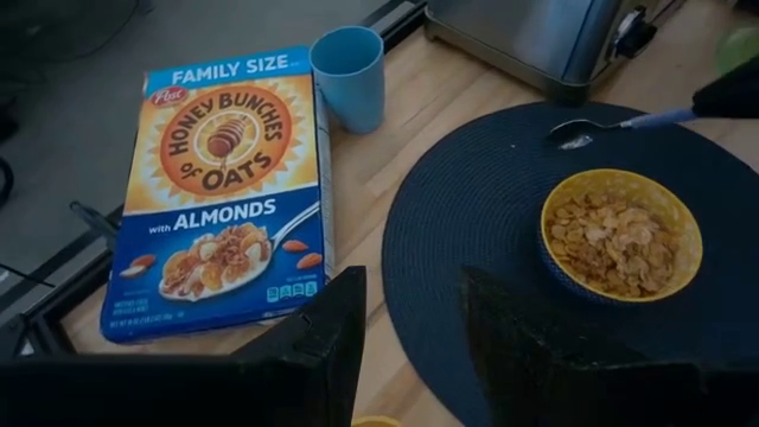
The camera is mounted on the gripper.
Q1. If a gripper can open just wide enough to grasp the blue cup, can it open wide enough to grasp the cereal box located at (222, 259)?
A1. No

Q2. Should I tell someone to clear more table space for the cereal box located at (222, 259) than for the blue cup?
A2. Yes

